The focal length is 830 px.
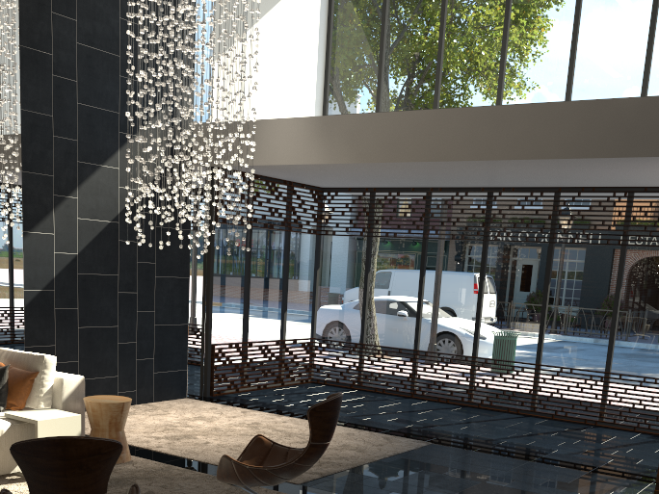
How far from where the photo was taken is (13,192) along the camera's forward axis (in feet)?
27.0

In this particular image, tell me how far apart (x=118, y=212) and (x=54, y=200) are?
83cm

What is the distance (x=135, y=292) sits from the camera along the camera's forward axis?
9.49 metres

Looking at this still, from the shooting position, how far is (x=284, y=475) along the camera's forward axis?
5020 mm

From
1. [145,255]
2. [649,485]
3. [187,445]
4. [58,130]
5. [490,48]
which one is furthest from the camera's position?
[490,48]

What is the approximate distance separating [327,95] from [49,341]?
566cm

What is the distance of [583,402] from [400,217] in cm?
348

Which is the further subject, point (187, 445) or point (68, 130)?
point (68, 130)

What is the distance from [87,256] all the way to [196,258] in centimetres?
165

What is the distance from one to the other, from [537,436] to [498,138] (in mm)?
3187

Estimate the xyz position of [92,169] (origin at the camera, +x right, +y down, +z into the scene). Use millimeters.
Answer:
(-2454, -762, 9016)

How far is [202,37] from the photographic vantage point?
28.5ft

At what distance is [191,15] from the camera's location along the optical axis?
8.98 m

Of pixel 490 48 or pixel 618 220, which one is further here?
pixel 490 48

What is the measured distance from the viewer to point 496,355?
422 inches

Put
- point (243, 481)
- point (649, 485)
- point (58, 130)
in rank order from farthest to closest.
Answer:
1. point (58, 130)
2. point (649, 485)
3. point (243, 481)

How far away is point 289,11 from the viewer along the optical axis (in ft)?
38.5

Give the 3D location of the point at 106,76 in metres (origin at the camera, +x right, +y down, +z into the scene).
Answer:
(-2.29, -1.69, 9.19)

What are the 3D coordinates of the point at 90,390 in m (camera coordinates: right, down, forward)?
(-2.61, 1.53, 8.93)

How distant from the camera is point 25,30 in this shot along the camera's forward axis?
8.40m

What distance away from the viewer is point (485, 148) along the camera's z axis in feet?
27.9

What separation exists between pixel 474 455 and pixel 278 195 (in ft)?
16.3

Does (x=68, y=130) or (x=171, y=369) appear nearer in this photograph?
(x=68, y=130)
